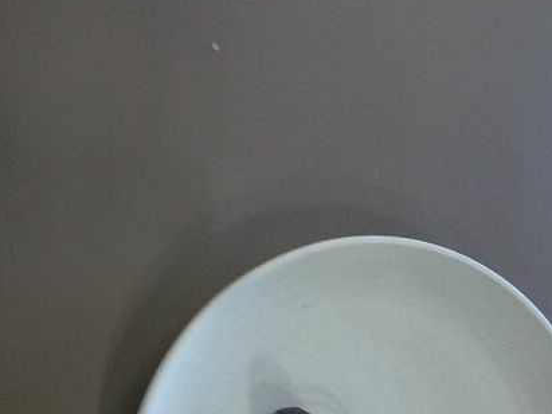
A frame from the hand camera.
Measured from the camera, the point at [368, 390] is 267 mm away.
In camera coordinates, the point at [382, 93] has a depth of 279 mm.
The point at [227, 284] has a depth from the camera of 261 mm.
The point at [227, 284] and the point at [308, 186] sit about 54 mm from each other.
